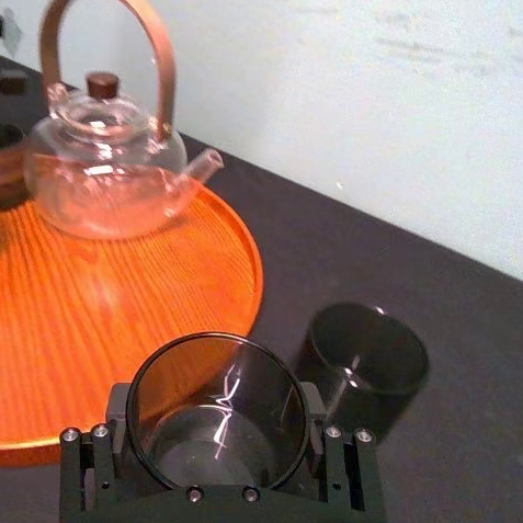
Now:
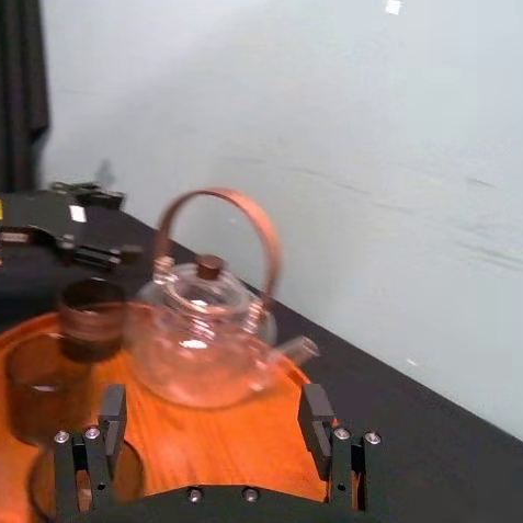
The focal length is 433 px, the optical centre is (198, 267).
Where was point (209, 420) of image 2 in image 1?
[126, 251]
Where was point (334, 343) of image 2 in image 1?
[262, 176]
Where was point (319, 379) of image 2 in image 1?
[244, 208]
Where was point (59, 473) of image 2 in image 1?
on the gripper
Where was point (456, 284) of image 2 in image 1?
[379, 91]
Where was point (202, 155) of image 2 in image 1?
out of view
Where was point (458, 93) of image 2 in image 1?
out of view
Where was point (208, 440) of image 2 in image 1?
[124, 268]
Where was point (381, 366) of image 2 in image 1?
[308, 193]
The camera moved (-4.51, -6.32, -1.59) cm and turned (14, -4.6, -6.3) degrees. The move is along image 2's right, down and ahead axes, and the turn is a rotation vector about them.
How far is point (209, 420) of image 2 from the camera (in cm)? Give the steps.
Match in image 1: (126, 251)
Lens distortion: small
Corrected for the turn = (126, 251) rotated by (-14, 4.6, 6.3) degrees = (157, 352)
Shift in y = 352 − 420 = -68 px
Pixels from centre = 352 − 267 = 85 px
Depth = (focal length × move down − pixels from centre × move ahead) / shift = (433 × (-6.32) − 85 × (-1.59)) / (-68) = (-2736.56 − (-135.15)) / (-68) = -2601.41 / (-68) = 38.3 cm
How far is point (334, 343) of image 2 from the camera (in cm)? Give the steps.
Match in image 1: (262, 176)
Lens distortion: small
Corrected for the turn = (262, 176) rotated by (-14, 4.6, 6.3) degrees = (300, 292)
Shift in y = 292 − 343 = -51 px
Pixels from centre = 292 − 267 = 25 px
Depth = (focal length × move down − pixels from centre × move ahead) / shift = (433 × (-6.32) − 25 × (-1.59)) / (-51) = (-2736.56 − (-39.75)) / (-51) = -2696.81 / (-51) = 52.9 cm
